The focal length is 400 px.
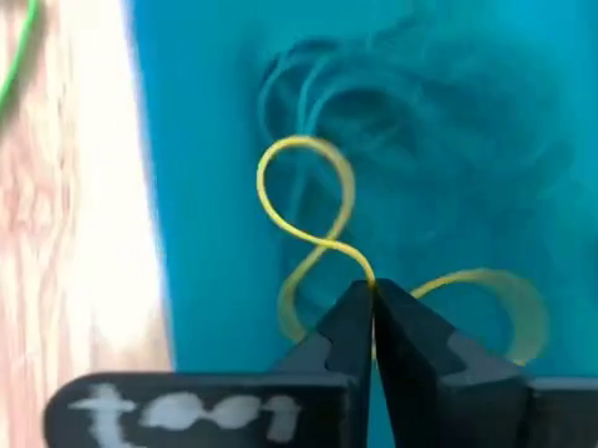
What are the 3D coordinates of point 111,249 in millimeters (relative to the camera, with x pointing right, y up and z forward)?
(-59, -8, 134)

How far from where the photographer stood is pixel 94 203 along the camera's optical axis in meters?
0.14

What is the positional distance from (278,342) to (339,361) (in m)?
0.07

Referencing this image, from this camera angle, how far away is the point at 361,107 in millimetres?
137

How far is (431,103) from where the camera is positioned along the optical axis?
0.451 feet

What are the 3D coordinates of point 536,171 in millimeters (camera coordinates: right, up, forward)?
(84, 19, 135)

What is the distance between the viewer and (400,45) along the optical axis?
0.14 metres

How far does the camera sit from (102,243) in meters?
0.13

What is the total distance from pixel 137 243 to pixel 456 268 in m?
0.10

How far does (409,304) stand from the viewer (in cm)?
8.7

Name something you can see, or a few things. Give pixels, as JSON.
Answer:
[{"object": "twisted yellow band", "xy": [313, 218]}]

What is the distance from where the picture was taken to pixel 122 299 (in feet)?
0.43

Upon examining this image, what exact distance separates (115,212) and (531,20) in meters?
0.16

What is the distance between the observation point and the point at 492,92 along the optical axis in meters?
0.14

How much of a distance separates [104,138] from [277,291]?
0.247 ft
